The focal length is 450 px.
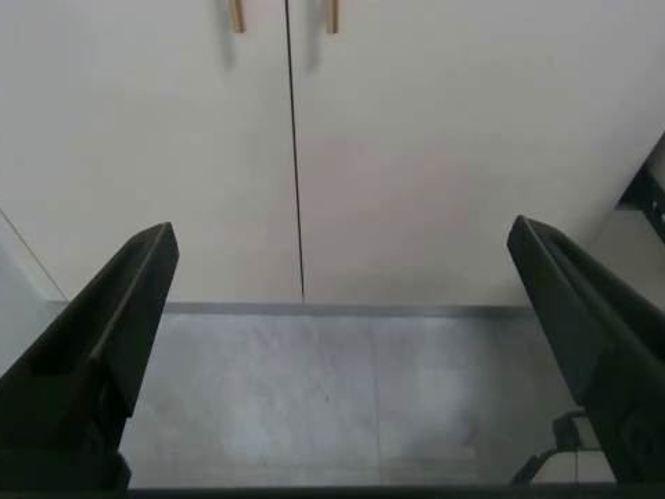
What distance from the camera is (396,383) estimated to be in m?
0.718

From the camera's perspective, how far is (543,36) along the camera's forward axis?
39.5 cm

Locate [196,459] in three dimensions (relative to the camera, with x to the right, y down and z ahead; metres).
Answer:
(-0.200, 0.306, 0.642)

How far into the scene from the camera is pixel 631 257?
2.042 ft

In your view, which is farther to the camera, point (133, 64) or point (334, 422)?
point (334, 422)

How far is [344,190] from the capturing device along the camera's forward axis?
518mm

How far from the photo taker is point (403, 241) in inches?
22.99

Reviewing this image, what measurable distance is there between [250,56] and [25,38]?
0.650 ft

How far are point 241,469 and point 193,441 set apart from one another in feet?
0.276

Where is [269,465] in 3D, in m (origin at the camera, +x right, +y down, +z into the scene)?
(-0.092, 0.312, 0.643)

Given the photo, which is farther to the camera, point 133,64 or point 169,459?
point 169,459

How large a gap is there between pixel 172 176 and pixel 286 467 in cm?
43.6

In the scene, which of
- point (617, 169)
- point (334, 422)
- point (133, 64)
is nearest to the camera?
point (133, 64)

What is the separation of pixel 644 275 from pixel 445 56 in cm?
47.0

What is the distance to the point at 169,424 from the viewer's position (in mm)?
665

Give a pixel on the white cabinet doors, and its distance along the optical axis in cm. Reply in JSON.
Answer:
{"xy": [452, 125], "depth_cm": 45.8}

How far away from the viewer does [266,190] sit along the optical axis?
515mm

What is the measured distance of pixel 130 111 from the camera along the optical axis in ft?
1.437

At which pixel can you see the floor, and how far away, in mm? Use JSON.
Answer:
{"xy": [329, 390], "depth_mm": 706}
